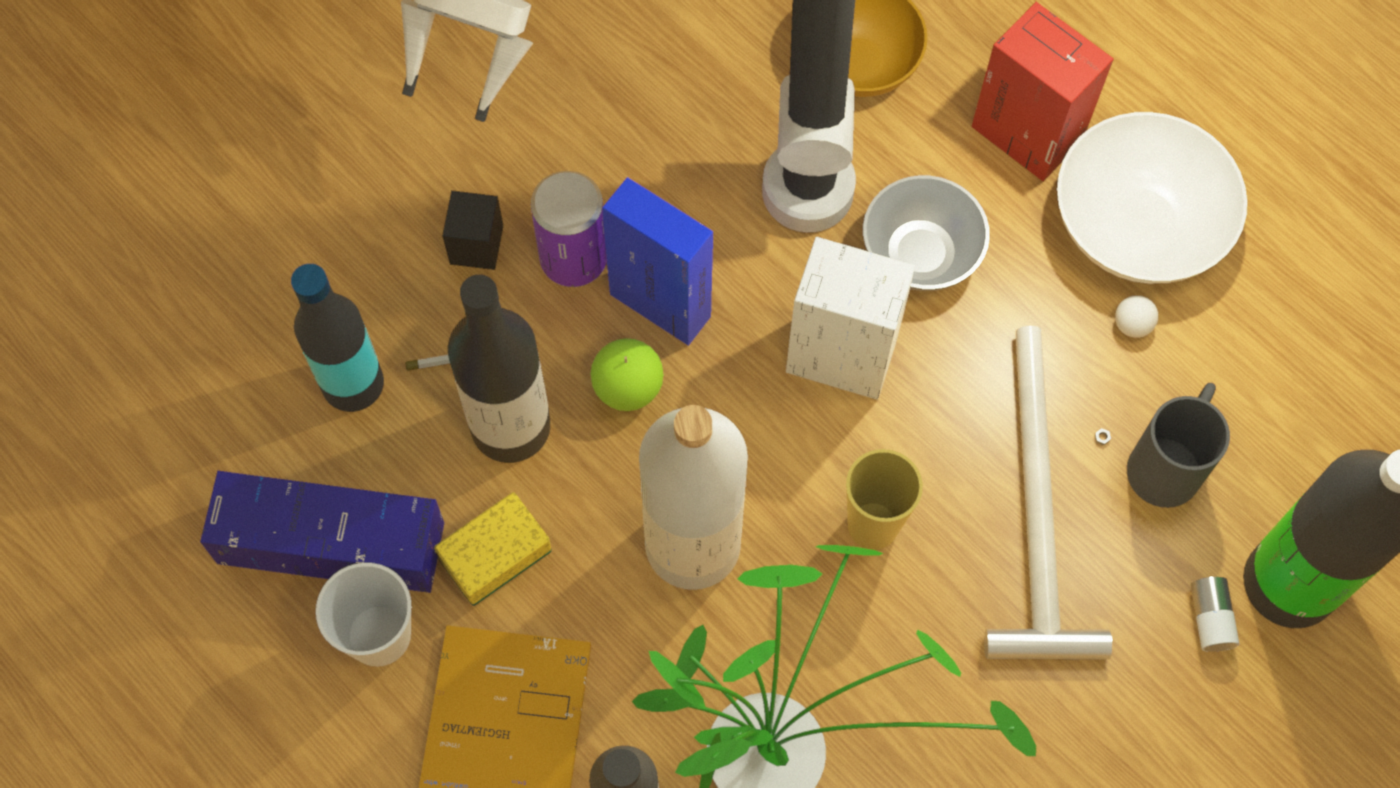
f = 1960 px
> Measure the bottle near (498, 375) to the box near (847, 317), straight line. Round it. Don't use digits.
one foot
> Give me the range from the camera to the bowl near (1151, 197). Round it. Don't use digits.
six feet
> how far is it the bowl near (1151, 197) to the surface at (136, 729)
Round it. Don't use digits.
four feet
